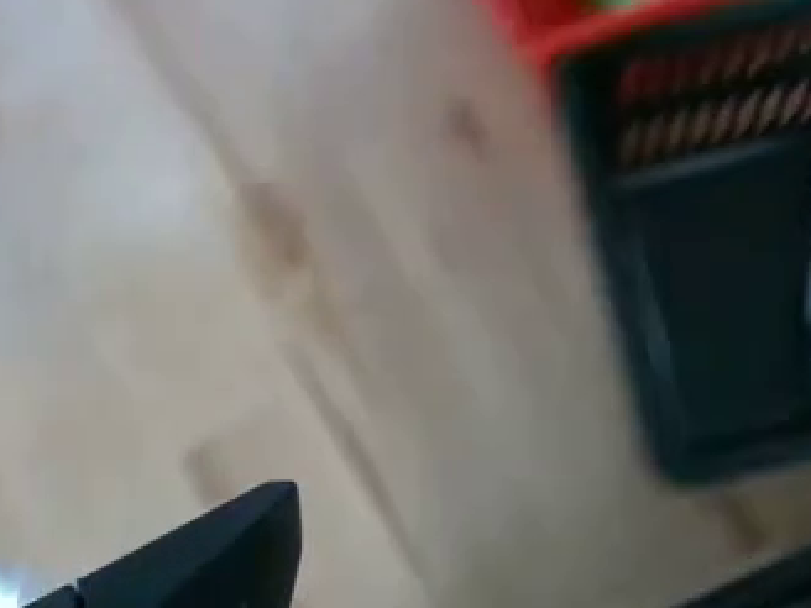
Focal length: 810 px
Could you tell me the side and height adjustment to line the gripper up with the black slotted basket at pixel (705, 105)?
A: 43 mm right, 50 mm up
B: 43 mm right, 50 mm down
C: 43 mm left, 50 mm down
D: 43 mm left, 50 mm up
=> A
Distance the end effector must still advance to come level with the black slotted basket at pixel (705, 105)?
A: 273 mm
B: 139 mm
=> B
